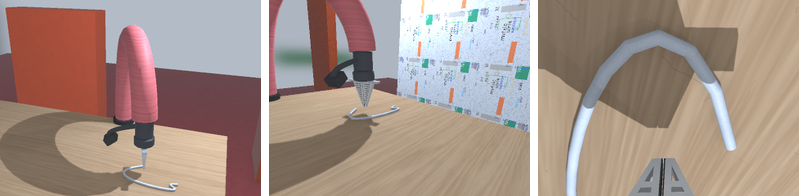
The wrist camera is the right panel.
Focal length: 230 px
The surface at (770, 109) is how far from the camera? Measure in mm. Roughly 122 millimetres.
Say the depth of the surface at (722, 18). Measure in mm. Roughly 99 millimetres from the viewpoint.
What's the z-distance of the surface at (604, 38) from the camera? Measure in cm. 10.8 centimetres.
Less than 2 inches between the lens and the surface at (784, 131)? No
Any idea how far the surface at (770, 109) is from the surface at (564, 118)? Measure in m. They're about 0.116 metres apart.
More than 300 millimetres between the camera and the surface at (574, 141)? No
